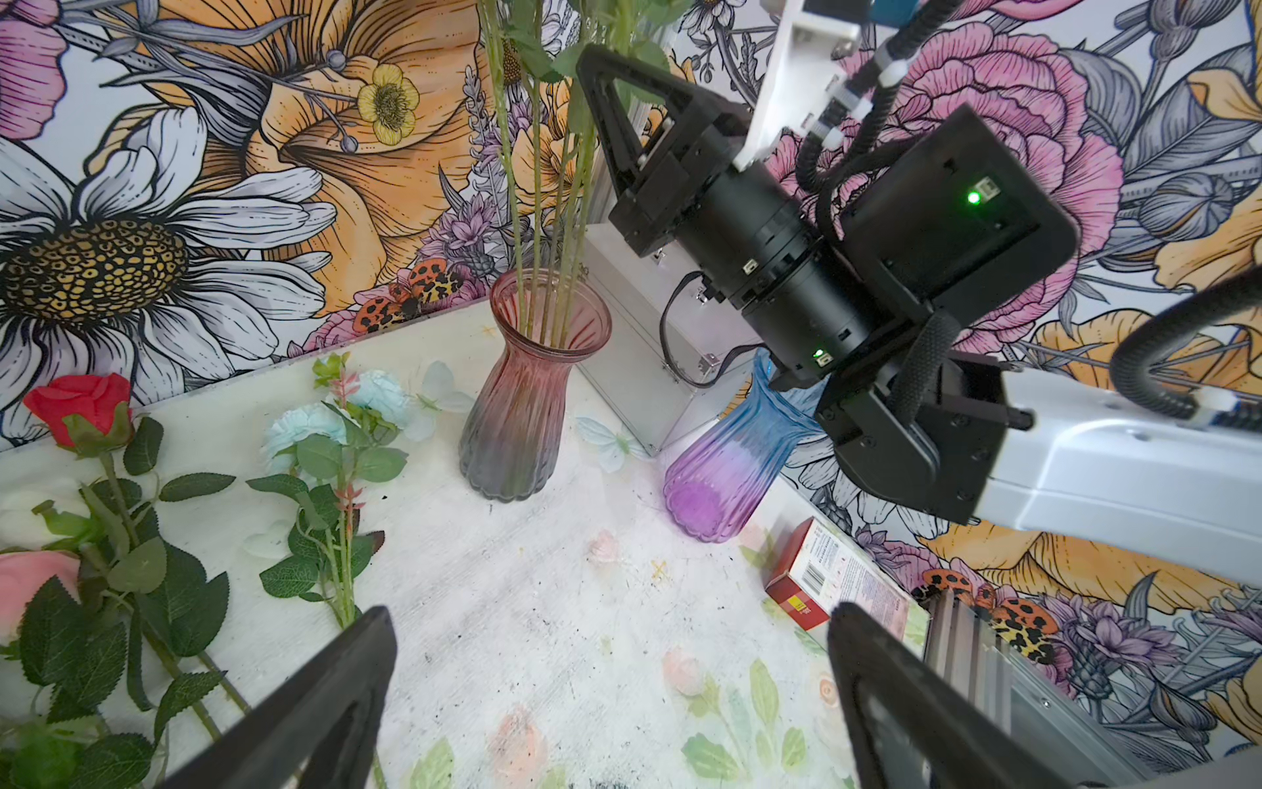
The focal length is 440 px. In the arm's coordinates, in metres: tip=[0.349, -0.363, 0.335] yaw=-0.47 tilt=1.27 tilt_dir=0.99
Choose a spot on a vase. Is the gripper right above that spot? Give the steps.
Vase: at (510, 439)
Going straight down, the gripper lands at: (458, 785)
Gap right in the image ~ -0.017 m (measured parallel to the ground, though from here the point appears right of the landing spot)
Gap up in the image ~ 0.223 m
Image right, in the arm's axes = (cos(yaw), sin(yaw)) = (cos(-0.47), sin(-0.47)) = (0.892, -0.453)
Image up, in the arm's axes = (-sin(yaw), cos(yaw)) = (0.453, 0.892)
Move = gap right * image right + gap up * image up = -0.017 * (0.892, -0.453) + 0.223 * (0.453, 0.892) = (0.086, 0.207) m
New position = tip + move = (0.349, -0.363) + (0.086, 0.207) = (0.435, -0.156) m
Distance to move = sqrt(0.086**2 + 0.207**2) = 0.224 m
Lined up (within 0.02 m)? 0.224 >= 0.02, so no
